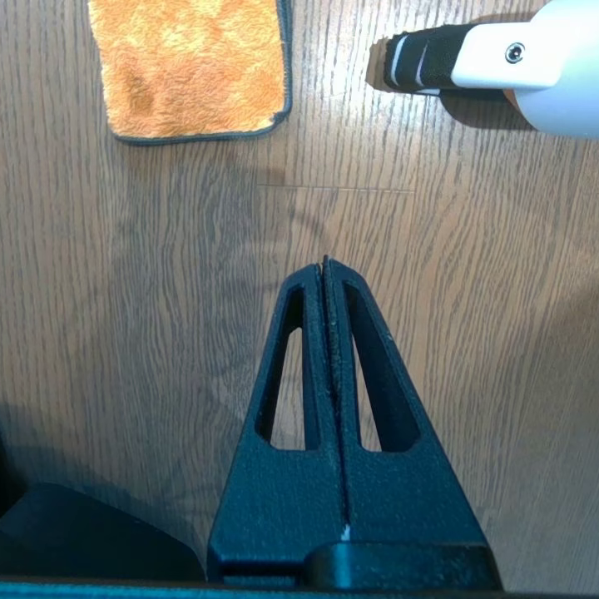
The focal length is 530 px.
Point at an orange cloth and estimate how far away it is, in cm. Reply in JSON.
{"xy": [189, 66], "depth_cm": 39.3}
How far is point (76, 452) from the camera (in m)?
0.53
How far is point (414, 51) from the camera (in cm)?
31.8
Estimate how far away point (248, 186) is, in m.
0.43
